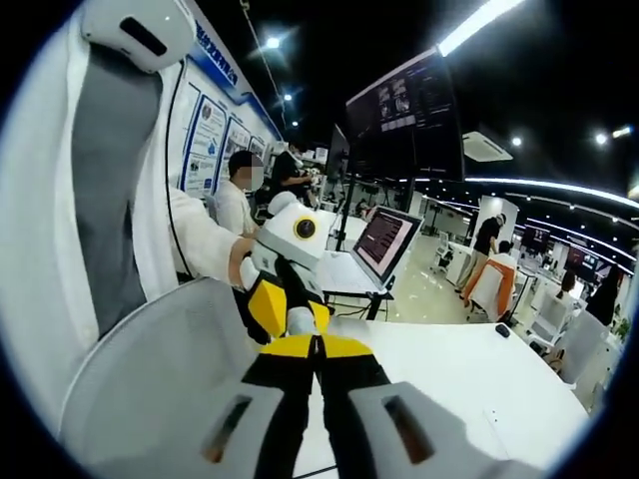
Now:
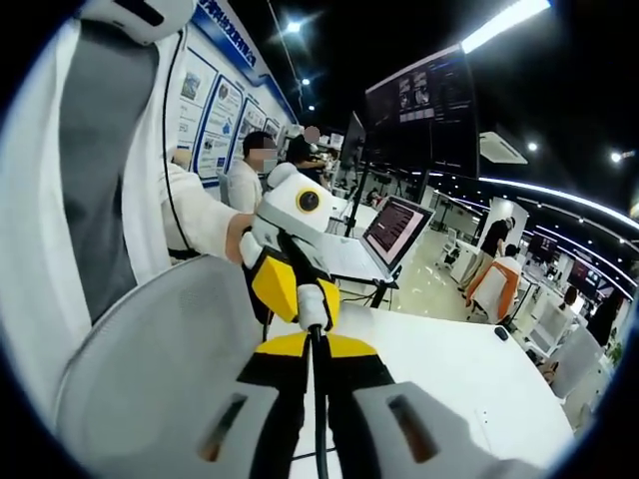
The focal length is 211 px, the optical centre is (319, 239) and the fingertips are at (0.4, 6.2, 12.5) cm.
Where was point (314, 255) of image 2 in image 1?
[309, 279]
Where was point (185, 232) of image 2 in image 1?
[186, 254]
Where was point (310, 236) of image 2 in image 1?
[306, 261]
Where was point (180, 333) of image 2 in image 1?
[182, 352]
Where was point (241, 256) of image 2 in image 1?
[240, 280]
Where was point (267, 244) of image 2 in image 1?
[263, 269]
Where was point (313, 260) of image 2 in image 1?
[307, 284]
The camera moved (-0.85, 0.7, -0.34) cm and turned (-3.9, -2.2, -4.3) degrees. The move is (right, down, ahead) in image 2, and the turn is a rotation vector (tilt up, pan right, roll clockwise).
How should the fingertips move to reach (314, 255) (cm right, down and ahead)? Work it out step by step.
In image 1: (309, 279)
Lens distortion: small
Corrected for the turn = (309, 279) rotated by (3.9, 2.2, 4.3) degrees = (315, 264)
Shift in y = 264 - 255 = 9 px, too small to triangulate
Estimated depth: about 21.6 cm
Right of the camera = (x - centre x) * depth / focal length = (314 - 319) * 21.6 / 211 = -0.5 cm
Down from the camera = (y - centre y) * depth / focal length = (255 - 239) * 21.6 / 211 = 1.6 cm
From the fingertips = (right, down, depth) - fingertips = (-0.5, 1.6, 21.6) - (0.4, 6.2, 12.5) = (-0.9, -4.6, 9.1) cm
Between the fingers? no
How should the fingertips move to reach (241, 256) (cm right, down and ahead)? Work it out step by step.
In image 1: (240, 280)
Lens distortion: small
Corrected for the turn = (240, 280) rotated by (3.9, 2.2, 4.3) degrees = (248, 259)
Shift in x = 248 - 241 = 7 px, too small to triangulate
Estimated depth: about 26.5 cm
Right of the camera: about -10.3 cm
Down from the camera: about 2.3 cm
From the fingertips = (right, down, depth) - fingertips = (-10.3, 2.3, 26.5) - (0.4, 6.2, 12.5) = (-10.7, -3.9, 14.0) cm
Between the fingers? no
